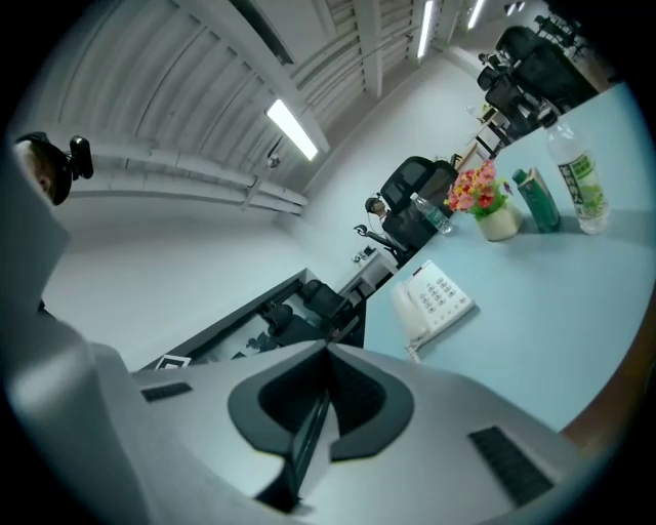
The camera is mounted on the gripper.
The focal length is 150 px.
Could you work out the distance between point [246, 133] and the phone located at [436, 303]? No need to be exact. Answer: About 2.6 metres.
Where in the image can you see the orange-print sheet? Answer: The camera can't see the orange-print sheet from here.
